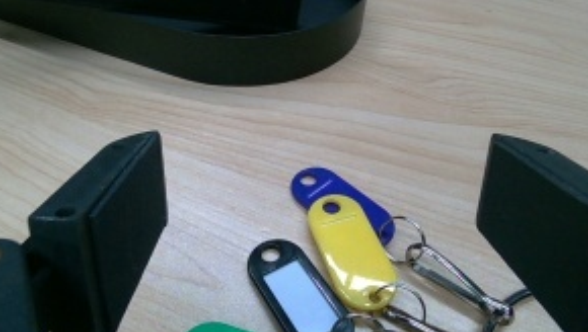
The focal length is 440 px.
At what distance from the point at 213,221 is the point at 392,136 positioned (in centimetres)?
9.3

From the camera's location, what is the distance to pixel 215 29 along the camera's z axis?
10.25 inches

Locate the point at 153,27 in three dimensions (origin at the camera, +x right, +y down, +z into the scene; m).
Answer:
(-0.070, -0.069, 0.215)

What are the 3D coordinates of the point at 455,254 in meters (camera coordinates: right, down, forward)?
(0.060, 0.033, 0.167)

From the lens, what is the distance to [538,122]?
221 mm

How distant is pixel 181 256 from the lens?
0.161m

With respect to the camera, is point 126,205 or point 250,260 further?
point 250,260

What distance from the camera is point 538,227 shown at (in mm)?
82

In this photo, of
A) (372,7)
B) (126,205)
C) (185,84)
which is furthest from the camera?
(372,7)

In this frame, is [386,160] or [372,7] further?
[372,7]

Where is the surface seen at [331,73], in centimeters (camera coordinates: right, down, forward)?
(2.1, -5.1, 24.1)

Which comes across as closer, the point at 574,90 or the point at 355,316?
the point at 355,316

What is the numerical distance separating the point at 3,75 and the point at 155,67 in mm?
80

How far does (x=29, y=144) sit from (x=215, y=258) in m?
0.106

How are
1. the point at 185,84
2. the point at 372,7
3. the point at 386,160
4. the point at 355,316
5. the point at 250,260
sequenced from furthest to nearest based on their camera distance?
the point at 372,7 > the point at 185,84 > the point at 386,160 > the point at 250,260 > the point at 355,316

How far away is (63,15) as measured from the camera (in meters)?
0.236

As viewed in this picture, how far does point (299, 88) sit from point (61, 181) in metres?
0.121

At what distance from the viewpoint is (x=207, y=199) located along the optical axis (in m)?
0.179

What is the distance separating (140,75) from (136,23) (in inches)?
1.10

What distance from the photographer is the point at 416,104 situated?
0.743 feet

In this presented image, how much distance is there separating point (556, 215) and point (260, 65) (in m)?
0.168

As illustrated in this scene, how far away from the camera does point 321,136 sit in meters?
0.207

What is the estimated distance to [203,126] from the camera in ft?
0.680
